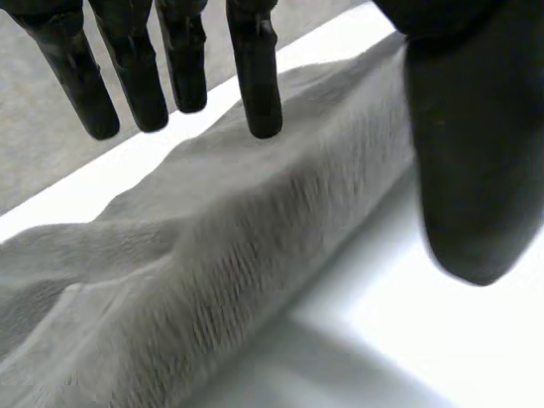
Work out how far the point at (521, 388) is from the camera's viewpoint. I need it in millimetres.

221 millimeters

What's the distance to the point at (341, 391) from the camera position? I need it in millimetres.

243 millimeters

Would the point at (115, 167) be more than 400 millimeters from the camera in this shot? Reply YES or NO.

YES

